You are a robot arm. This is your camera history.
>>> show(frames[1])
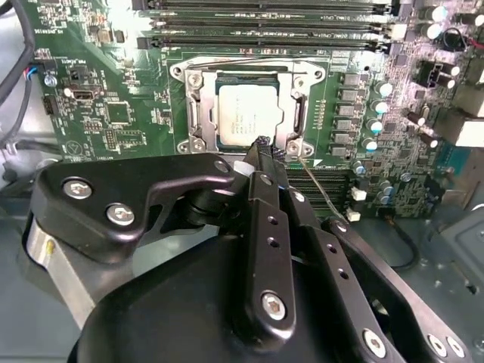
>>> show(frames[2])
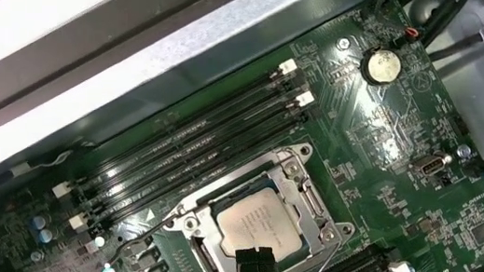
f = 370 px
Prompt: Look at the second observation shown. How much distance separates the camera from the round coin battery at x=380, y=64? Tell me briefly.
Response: I'd say 8.7 inches.

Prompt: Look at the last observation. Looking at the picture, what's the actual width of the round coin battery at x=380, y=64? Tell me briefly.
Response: Probably around 1.0 inches.

